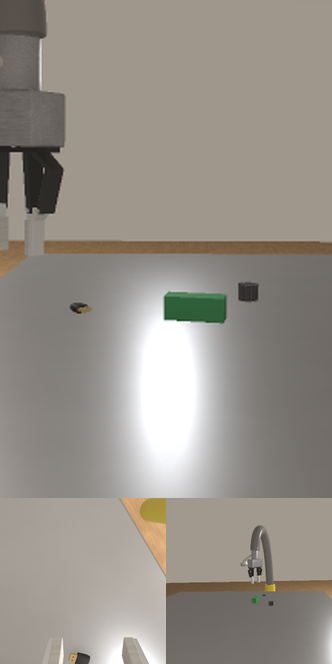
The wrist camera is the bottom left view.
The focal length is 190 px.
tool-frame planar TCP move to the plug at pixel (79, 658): left by 11 millimetres; down by 83 millimetres
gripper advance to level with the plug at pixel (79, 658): 69 millimetres
